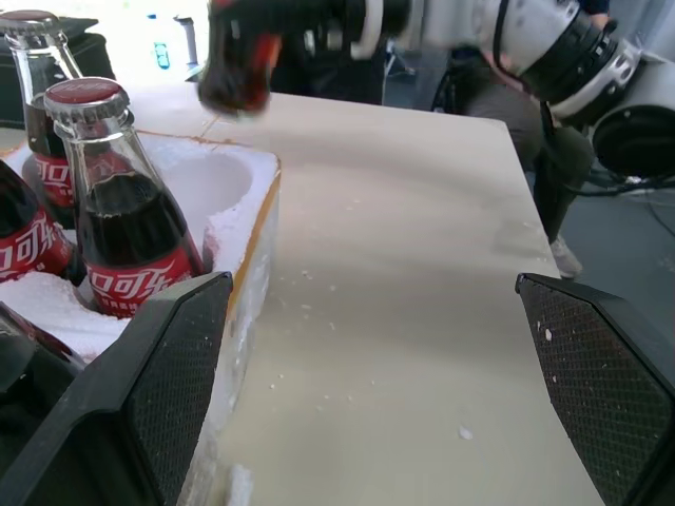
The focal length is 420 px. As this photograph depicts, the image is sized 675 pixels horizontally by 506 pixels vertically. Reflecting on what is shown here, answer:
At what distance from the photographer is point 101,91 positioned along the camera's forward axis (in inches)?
6.17

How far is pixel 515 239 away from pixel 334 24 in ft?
0.89

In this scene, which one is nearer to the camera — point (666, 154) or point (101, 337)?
point (101, 337)

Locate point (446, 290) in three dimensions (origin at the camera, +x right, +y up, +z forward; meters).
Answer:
(0.092, -0.030, 0.348)

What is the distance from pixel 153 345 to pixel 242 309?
0.559ft

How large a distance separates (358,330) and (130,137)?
20.1 centimetres

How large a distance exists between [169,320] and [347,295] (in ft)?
0.88

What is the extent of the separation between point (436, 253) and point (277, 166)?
17.7 centimetres

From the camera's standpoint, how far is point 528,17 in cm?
28.5

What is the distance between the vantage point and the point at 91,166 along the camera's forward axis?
0.542 feet

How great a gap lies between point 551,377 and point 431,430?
7.34 inches

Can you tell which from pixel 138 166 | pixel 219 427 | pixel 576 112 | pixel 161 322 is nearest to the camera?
pixel 161 322

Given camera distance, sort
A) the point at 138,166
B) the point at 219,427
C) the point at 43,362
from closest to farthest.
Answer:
the point at 43,362, the point at 138,166, the point at 219,427

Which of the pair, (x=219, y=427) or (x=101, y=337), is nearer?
(x=101, y=337)

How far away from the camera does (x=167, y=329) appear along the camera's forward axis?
0.07m

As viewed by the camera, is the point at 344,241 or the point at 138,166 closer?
the point at 138,166

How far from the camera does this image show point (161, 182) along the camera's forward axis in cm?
19.1

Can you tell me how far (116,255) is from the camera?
0.18 meters

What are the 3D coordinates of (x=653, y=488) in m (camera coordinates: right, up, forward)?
(0.048, -0.035, 0.063)

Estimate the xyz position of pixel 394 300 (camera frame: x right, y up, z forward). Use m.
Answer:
(0.047, -0.037, 0.334)

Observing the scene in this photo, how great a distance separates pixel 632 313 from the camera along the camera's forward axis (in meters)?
0.07

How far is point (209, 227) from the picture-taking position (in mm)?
233

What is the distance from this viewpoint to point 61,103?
0.15 m
